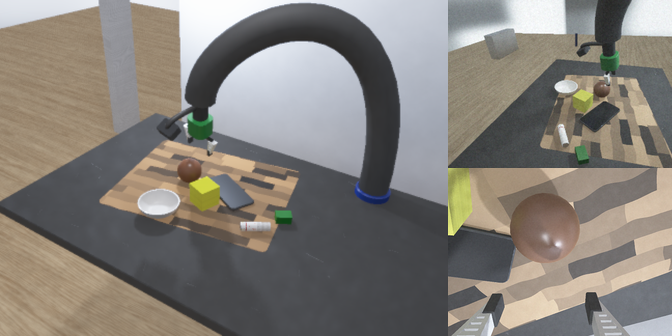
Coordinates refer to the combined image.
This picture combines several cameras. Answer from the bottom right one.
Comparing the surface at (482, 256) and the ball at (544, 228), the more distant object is the surface at (482, 256).
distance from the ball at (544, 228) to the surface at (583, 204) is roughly 8.0cm
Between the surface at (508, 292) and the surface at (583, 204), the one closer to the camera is the surface at (583, 204).
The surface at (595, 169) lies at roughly 17.1cm from the camera.
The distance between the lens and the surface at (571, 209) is 14.5cm.
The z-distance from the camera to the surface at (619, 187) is 18.7cm.
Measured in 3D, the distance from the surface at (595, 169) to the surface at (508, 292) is 19.7cm.
